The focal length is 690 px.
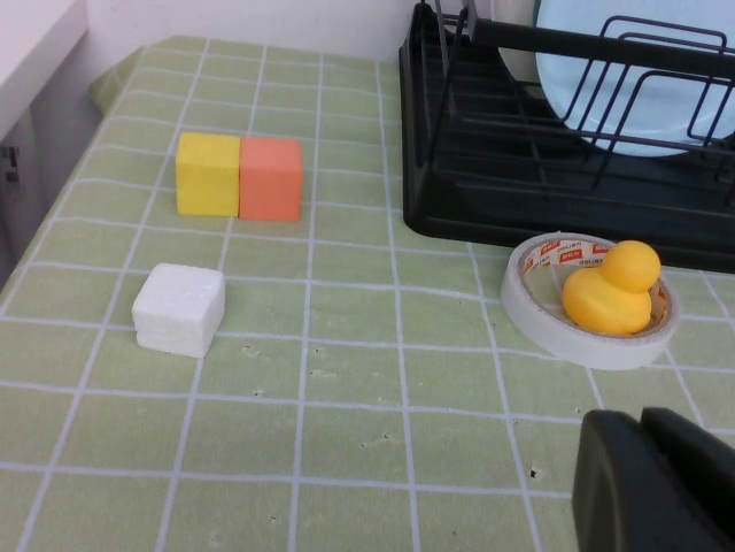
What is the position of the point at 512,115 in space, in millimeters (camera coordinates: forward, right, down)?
(522, 111, -128)

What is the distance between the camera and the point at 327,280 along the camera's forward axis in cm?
38.4

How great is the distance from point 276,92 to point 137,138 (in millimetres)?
128

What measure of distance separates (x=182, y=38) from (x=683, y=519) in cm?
62.0

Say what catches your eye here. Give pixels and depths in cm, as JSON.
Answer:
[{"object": "white tape roll", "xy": [554, 330], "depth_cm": 35.3}, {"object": "yellow rubber duck", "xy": [614, 289], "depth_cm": 36.6}]

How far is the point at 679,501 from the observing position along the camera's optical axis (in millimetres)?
82

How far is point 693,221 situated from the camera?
16.85 inches

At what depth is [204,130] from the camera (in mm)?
494

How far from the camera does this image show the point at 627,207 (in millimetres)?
429

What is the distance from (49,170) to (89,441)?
468 mm

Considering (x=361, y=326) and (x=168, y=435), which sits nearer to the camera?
(x=168, y=435)

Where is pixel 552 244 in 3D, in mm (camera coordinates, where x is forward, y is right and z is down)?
(410, 111, -25)

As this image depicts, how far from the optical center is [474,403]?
327 millimetres

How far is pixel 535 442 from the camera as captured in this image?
1.029ft

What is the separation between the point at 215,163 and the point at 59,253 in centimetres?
9.7

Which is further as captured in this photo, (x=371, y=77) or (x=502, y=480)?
(x=371, y=77)

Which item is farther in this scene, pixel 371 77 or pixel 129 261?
pixel 371 77

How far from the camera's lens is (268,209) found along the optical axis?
0.414 metres
